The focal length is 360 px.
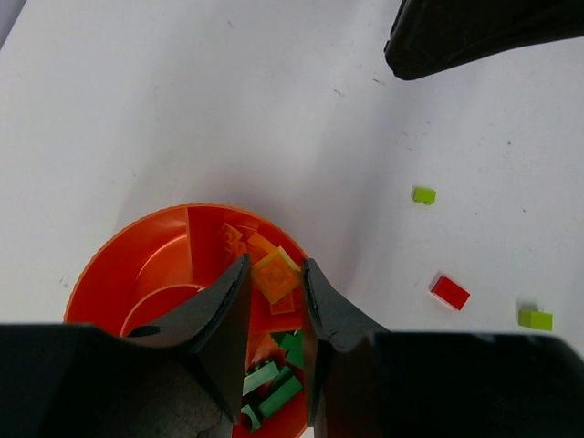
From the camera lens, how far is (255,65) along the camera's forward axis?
312 millimetres

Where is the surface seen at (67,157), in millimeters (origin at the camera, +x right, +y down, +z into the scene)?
(-192, -55, 303)

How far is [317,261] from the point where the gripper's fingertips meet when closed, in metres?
0.144

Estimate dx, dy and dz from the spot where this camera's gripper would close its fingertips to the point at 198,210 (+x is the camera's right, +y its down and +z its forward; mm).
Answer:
(-47, -24, 54)

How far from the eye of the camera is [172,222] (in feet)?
0.727

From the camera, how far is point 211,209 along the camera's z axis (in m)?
0.202

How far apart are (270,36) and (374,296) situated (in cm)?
24.1

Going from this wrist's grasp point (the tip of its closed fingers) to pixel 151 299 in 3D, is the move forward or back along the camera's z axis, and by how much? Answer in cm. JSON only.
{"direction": "forward", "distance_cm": 2.4}

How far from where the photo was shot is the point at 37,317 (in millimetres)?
286

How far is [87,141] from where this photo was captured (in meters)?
0.305

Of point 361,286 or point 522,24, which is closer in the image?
point 522,24

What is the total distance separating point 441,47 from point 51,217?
0.318 metres

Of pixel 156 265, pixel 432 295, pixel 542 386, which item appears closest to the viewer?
pixel 542 386

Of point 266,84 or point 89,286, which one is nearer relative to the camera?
point 89,286

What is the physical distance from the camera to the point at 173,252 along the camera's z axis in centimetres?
26.3

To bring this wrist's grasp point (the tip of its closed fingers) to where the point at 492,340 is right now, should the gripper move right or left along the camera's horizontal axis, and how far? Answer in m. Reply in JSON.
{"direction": "right", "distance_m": 0.025}

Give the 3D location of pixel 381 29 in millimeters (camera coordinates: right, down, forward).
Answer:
(81, -170, 315)

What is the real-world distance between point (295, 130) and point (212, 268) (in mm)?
146

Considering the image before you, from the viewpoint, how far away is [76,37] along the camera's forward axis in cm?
31.7

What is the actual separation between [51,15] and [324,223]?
310mm

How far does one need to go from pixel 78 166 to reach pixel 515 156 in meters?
0.371

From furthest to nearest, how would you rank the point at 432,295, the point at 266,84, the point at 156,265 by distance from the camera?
the point at 266,84 → the point at 432,295 → the point at 156,265

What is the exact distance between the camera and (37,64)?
31.4 cm

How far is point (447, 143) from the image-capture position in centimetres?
30.1

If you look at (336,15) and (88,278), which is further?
(336,15)

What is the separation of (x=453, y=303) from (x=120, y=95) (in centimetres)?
32.8

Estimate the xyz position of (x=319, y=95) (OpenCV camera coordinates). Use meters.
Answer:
(0.025, -0.109, 0.308)
